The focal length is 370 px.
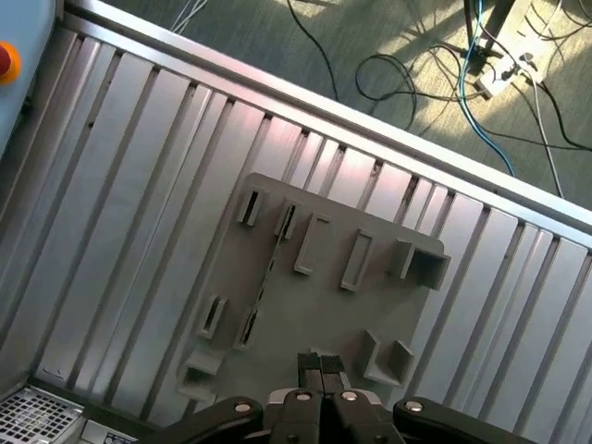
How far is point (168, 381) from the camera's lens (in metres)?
0.361

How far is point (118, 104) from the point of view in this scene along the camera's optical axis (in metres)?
0.357

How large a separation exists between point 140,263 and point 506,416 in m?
0.401

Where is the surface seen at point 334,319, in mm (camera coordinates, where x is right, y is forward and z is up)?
(39, 357, -90)

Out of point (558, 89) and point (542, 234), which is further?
point (558, 89)

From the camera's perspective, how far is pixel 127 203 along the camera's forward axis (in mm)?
358

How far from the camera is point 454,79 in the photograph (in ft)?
3.934

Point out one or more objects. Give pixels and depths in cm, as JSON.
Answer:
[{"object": "block", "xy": [324, 304], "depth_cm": 35.7}, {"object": "floor", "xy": [425, 57], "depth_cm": 119.4}]

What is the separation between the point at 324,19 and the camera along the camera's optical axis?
1.186 meters

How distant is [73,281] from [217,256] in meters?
0.145

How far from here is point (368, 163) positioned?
36.4 cm

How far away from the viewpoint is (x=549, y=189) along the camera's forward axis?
121.9 centimetres

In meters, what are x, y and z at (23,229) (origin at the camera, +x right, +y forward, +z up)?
(-0.265, 0.355, -0.002)

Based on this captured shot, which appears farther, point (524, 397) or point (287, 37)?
point (287, 37)

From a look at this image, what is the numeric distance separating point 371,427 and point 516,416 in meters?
0.375

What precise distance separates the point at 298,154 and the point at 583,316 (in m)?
0.337

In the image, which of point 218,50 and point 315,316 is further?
point 218,50

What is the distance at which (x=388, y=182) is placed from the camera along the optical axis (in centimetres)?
36.5
